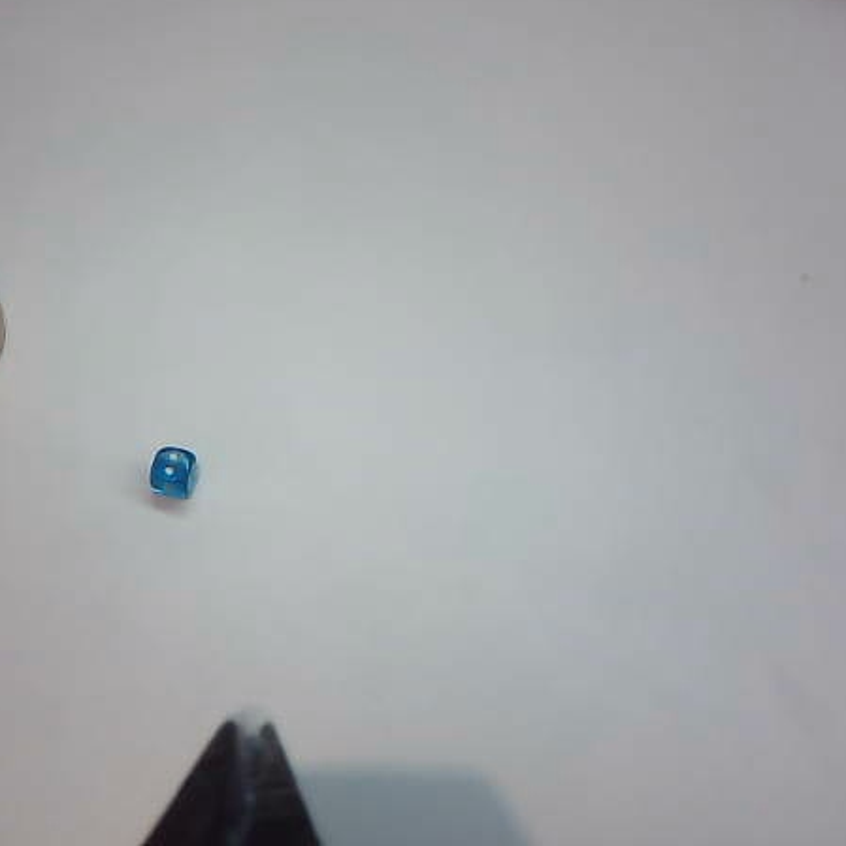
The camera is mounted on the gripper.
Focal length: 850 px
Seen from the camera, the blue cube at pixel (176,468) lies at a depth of 0.25 m.
